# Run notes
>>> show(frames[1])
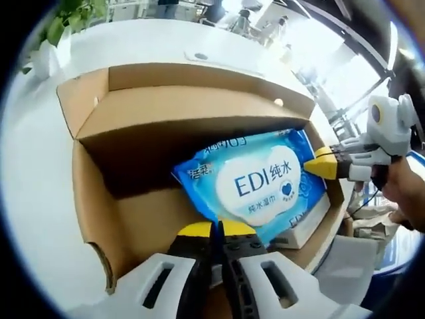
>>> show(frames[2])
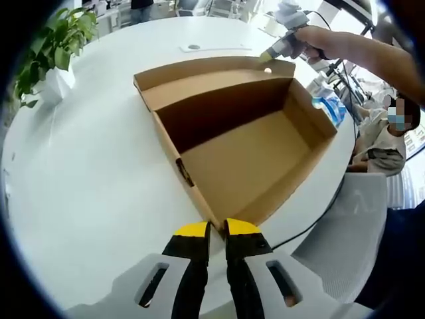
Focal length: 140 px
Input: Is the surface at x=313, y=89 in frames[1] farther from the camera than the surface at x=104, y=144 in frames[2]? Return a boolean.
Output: True
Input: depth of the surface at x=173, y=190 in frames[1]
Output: 15.4 cm
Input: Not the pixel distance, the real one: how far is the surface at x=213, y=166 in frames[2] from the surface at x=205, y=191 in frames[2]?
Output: 4.1 cm
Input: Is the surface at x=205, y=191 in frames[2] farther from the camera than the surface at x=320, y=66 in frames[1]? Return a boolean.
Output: False
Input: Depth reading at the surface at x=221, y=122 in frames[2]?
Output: 24.0 cm
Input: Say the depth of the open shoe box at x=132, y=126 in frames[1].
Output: 7.6 cm
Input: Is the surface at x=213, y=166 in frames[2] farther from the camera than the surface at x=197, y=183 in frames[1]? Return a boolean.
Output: True
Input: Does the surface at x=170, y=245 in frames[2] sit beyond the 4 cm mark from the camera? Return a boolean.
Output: True
